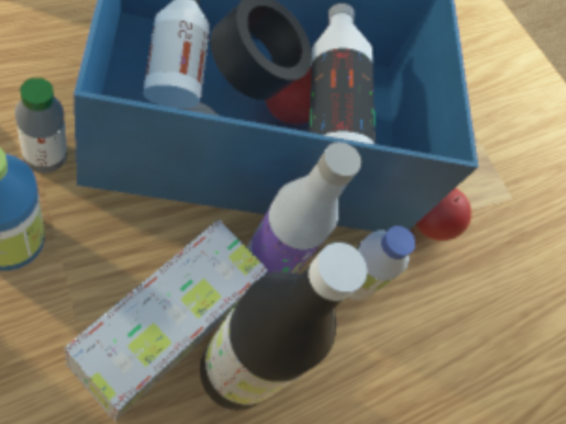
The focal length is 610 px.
In this photo, does the spot at 114,183 lie less than 160 cm from the point the shot was taken from? Yes
Length of the straight line joining the bottle near 279,329 and the spot at 236,103? In cm, please. 40.2
the camera and the bottle near 279,329 more than 74 cm apart? No
Can you tell how far the spot at 8,170 is from the camera? In cm, please. 49.6
I want to know how far the spot at 294,312 is from the camera. In cm, please. 40.7
